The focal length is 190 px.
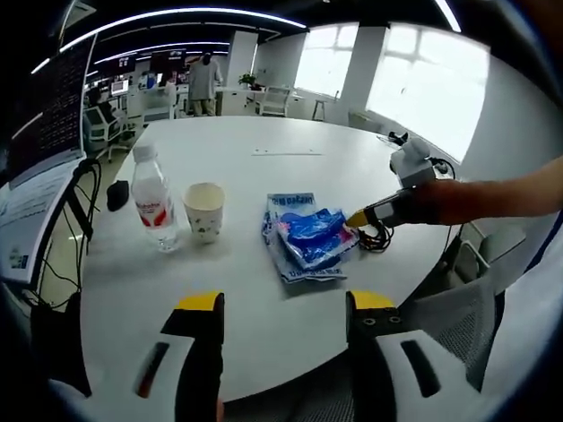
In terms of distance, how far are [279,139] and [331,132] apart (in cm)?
49.6

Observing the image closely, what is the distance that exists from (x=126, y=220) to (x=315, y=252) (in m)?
0.372

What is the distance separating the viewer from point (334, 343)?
0.667 ft

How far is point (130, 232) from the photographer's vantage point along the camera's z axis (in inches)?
10.73

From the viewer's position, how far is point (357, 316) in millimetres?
78

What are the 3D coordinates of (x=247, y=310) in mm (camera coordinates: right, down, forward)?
(-46, 134, 227)

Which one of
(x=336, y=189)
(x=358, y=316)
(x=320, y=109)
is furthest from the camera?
(x=320, y=109)

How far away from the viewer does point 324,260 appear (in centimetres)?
28.6

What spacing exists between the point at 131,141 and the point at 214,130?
2.812 m

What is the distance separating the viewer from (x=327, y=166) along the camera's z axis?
25.18 inches

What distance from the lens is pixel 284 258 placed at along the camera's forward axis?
294mm

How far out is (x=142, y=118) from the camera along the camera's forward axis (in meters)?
1.849

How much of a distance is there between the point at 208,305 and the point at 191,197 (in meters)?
0.225

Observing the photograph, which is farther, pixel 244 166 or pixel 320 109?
pixel 320 109

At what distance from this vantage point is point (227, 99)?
8.896ft

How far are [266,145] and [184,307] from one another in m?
0.672

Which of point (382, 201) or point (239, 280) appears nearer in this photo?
point (239, 280)

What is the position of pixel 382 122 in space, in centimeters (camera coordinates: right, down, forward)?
(155.2, -137.6, 239.1)

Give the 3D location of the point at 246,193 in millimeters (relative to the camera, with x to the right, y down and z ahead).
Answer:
(-82, -41, 429)

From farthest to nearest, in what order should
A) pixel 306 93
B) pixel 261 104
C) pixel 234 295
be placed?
pixel 306 93, pixel 261 104, pixel 234 295

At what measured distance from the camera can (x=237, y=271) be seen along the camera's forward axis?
271 mm

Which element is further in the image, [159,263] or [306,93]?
[306,93]

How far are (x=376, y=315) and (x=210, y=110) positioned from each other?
3111 mm
